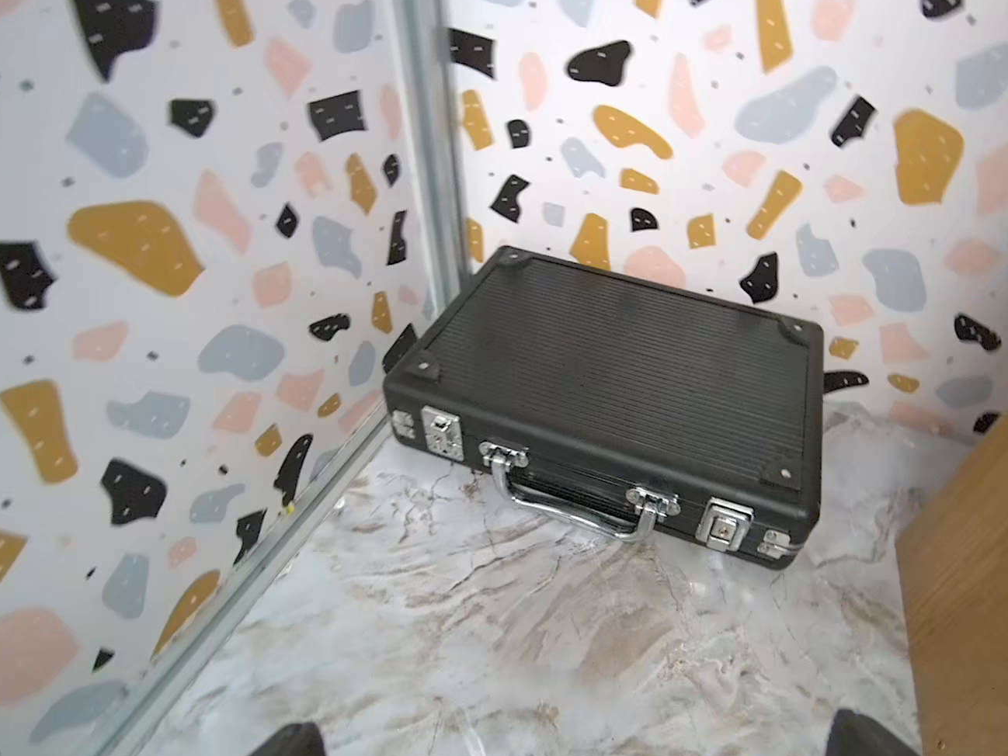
The estimated depth of the black case at x=651, y=386 from the camera is 37.2 centimetres.
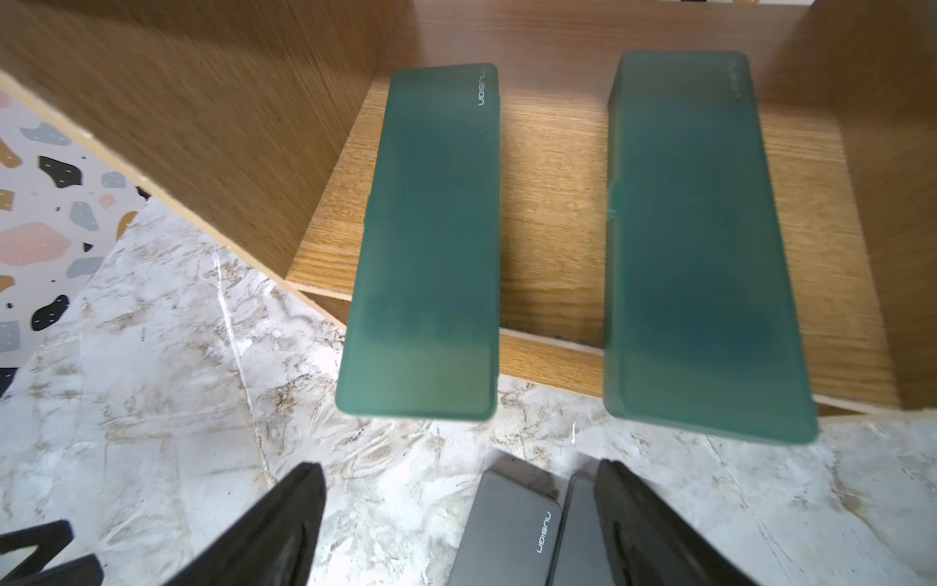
The estimated depth of the green case at x=421, y=340 from the camera is 14.4 centimetres.
